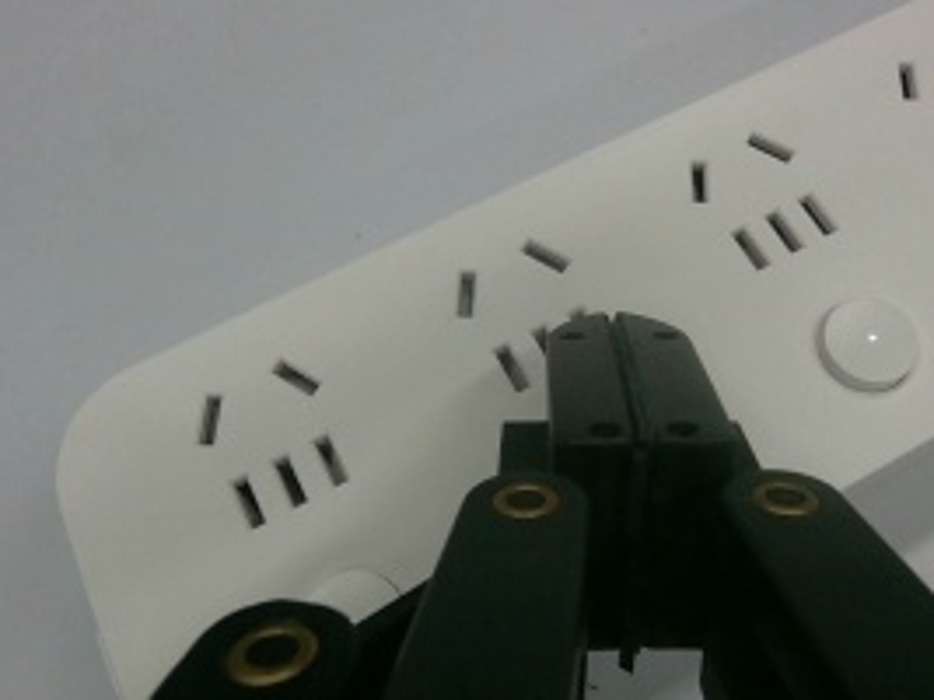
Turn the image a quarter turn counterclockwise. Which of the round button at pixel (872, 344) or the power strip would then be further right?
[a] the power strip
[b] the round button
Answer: [b]
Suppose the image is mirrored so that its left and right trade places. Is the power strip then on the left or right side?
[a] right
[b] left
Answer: [b]
